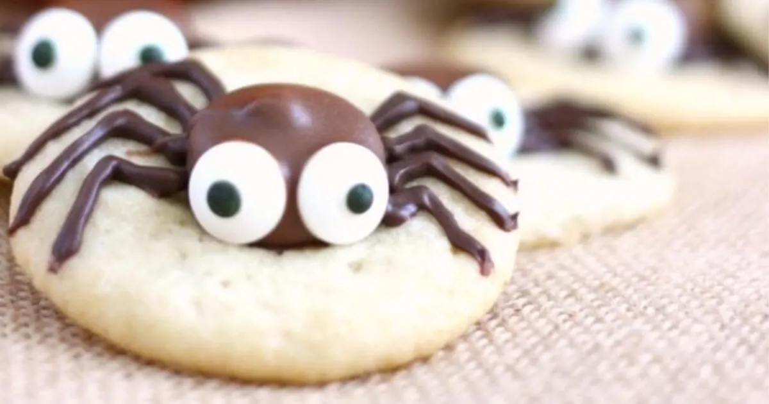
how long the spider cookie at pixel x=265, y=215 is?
~6.2 centimeters.

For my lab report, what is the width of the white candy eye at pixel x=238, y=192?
~1.2 centimeters.

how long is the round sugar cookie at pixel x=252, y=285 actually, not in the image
~6.1 centimeters.

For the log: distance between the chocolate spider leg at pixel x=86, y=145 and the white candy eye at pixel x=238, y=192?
~2.4 centimeters.

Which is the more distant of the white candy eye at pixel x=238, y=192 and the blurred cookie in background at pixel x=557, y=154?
The blurred cookie in background.

